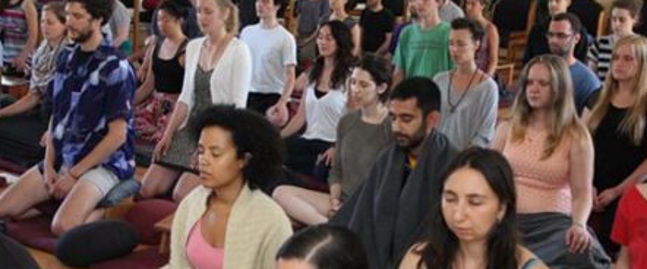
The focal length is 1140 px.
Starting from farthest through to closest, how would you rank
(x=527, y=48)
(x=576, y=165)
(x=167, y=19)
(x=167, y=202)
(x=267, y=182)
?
(x=527, y=48)
(x=167, y=19)
(x=167, y=202)
(x=576, y=165)
(x=267, y=182)

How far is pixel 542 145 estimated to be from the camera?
14.9 ft

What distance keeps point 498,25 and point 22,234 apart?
301 inches

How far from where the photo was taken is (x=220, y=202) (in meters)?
3.36

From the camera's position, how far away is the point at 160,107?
6865 mm

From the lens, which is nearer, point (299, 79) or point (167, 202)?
point (167, 202)

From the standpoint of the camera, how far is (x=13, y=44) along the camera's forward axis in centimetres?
878

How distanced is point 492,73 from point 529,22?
4.60 meters

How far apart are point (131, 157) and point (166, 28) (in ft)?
5.27

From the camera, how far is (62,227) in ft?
16.6

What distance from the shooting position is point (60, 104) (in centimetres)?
519

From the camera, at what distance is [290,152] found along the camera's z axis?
19.7 feet

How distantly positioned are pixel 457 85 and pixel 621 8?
78.3 inches

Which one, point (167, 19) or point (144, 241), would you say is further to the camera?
point (167, 19)

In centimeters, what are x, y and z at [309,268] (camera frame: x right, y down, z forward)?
(-3, 26, 217)

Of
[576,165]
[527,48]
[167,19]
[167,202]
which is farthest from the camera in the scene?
[527,48]

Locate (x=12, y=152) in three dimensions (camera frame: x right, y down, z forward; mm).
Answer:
(-1805, 106, 6548)

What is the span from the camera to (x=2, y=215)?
5.36 metres

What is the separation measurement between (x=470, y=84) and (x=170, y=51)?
1.98m

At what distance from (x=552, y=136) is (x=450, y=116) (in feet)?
3.41

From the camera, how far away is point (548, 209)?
4593mm

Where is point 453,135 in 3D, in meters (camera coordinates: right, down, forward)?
(0.62, 0.00, 5.48)

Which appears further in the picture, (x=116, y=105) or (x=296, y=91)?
(x=296, y=91)
